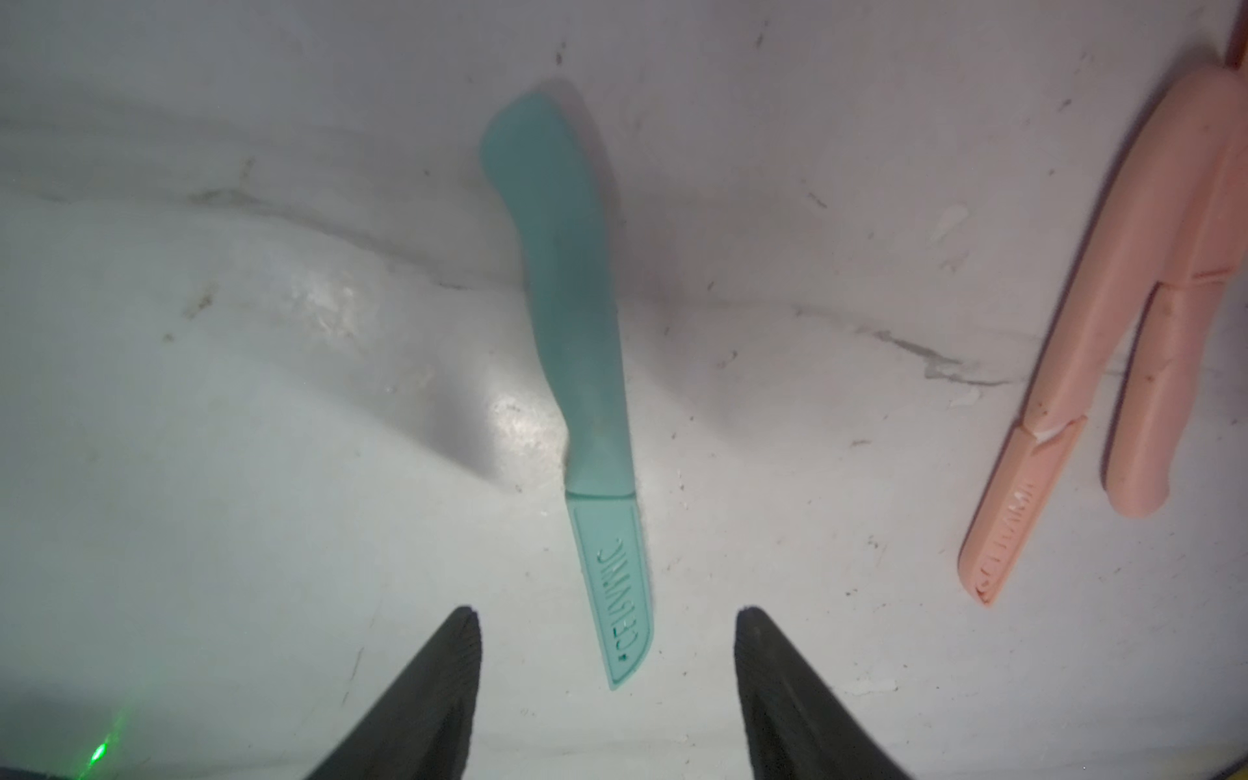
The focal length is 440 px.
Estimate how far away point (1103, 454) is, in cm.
15.7
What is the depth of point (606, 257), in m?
0.10
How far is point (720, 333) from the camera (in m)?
0.11
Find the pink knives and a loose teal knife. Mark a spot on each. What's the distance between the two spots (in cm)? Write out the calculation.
Pink knives: at (1107, 324), depth ≈ 12.1 cm
Loose teal knife: at (587, 377), depth ≈ 10.9 cm
Offset in the image plane ≈ 14.4 cm
Depth offset = 12.1 - 10.9 = 1.2 cm
Straight-line distance = √(offset in the image plane² + depth offset²) = √(14.4² + 1.2²) = 14.4 cm
